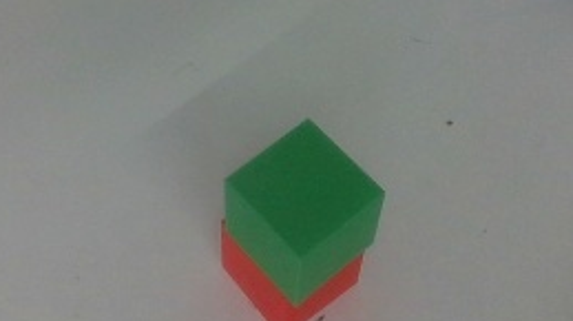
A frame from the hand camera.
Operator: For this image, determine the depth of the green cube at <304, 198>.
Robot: 42.2 cm
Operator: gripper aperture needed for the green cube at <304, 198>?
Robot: 6.5 cm
